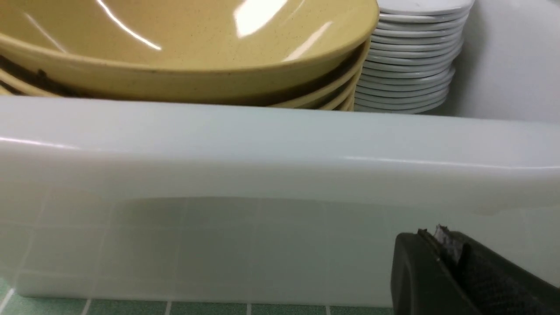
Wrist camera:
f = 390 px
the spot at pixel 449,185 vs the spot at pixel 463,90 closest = spot at pixel 449,185
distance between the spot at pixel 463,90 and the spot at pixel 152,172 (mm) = 336
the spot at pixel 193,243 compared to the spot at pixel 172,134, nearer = spot at pixel 172,134
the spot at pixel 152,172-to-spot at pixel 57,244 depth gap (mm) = 58
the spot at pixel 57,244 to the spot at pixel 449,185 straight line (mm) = 167
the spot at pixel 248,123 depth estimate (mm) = 134
